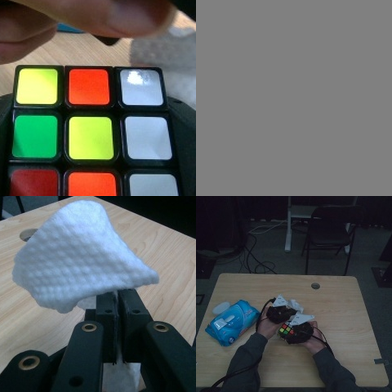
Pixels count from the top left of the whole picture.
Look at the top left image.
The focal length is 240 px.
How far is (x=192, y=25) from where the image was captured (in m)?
0.283

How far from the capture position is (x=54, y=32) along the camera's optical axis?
11.6cm

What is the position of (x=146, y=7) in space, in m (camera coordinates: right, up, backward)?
(0.012, 0.023, -0.061)

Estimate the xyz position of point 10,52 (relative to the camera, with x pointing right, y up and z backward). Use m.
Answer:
(-0.038, 0.020, -0.099)

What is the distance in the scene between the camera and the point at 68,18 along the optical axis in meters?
0.066

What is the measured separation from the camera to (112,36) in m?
0.072

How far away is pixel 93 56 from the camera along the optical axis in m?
0.236

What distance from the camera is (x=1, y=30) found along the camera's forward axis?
8.9cm

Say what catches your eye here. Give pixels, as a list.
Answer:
- scrambled puzzle cube [90,144]

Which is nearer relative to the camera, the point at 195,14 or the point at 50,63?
the point at 195,14

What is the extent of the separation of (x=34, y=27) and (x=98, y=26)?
3.9 cm

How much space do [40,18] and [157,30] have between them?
0.164 feet

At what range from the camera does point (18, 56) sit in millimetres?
105

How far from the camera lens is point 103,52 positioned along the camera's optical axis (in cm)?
24.2

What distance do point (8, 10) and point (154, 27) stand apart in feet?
0.183

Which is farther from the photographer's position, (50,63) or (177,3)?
(50,63)

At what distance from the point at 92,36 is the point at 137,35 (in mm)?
194
